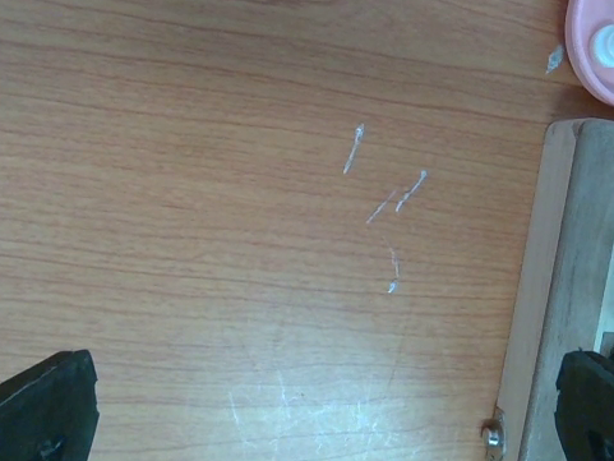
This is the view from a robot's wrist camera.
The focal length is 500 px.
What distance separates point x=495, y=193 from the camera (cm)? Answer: That's 21.2 centimetres.
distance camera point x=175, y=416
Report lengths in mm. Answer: The depth is 205 millimetres.
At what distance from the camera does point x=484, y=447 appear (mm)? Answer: It's roughly 230 millimetres from the lens.
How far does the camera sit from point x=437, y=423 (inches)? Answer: Approximately 8.8 inches.
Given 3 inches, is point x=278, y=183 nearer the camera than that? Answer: No.
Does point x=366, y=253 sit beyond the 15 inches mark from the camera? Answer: No.
